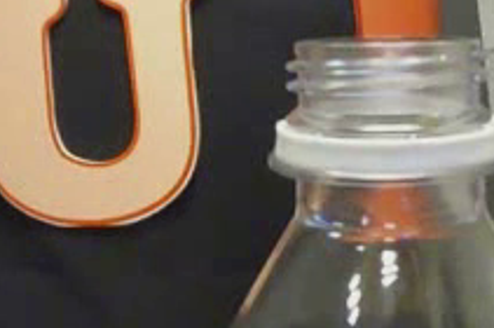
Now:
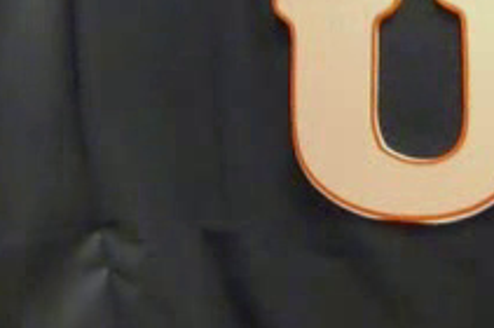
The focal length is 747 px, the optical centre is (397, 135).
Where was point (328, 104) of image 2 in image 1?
[10, 115]
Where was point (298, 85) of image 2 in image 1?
out of view
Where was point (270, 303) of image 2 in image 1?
out of view
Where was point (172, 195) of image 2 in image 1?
out of view
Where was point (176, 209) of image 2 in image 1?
out of view
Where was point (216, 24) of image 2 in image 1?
out of view
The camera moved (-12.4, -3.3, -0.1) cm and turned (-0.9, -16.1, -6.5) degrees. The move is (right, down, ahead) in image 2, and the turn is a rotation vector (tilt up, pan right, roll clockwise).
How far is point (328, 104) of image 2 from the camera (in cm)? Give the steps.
In image 1: (10, 115)
Lens distortion: too large to triangulate
Depth by eye ≈ 82.6 cm
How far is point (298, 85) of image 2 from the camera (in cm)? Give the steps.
In image 1: out of view, so can't triangulate
Depth by eye ≈ 83.6 cm
